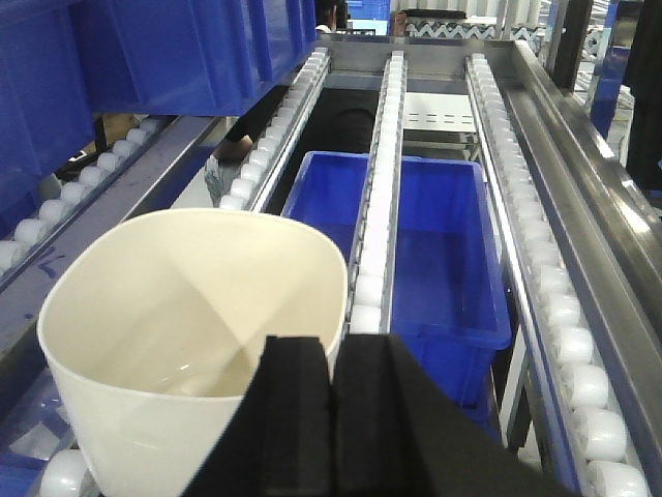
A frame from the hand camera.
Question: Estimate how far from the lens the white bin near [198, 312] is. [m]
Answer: 0.317 meters.

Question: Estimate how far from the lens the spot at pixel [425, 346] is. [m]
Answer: 0.680 meters.

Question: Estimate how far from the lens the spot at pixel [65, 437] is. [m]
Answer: 0.308 meters.

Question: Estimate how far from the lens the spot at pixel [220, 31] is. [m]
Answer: 0.551 meters.

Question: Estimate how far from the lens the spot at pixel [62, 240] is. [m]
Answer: 0.408 meters.

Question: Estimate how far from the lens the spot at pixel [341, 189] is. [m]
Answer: 1.070 meters.

